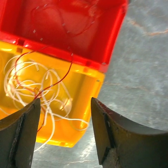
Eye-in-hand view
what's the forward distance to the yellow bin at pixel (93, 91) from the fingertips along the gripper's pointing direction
60 mm.
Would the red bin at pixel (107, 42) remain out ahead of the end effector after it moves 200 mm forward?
Nope
